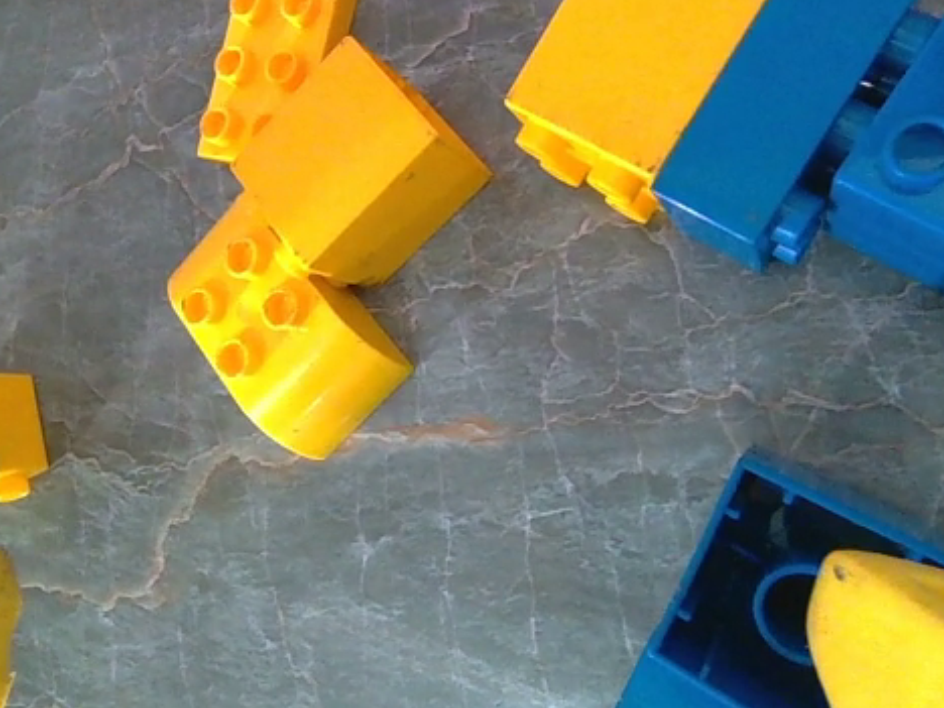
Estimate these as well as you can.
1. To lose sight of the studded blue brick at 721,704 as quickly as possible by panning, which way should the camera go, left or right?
left
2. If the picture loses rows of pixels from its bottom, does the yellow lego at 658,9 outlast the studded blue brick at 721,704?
yes
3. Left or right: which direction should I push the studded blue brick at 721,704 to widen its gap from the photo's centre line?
right
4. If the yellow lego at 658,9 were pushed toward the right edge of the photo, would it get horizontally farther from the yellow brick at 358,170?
yes
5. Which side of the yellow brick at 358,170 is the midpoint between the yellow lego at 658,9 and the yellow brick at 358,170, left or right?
right
